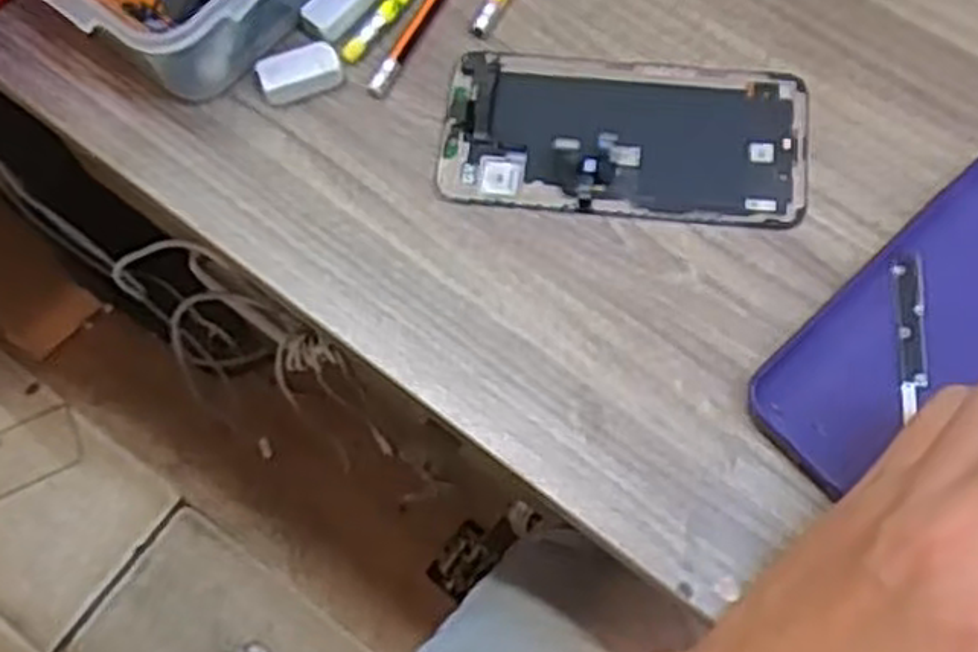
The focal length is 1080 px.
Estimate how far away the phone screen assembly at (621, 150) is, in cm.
41.6
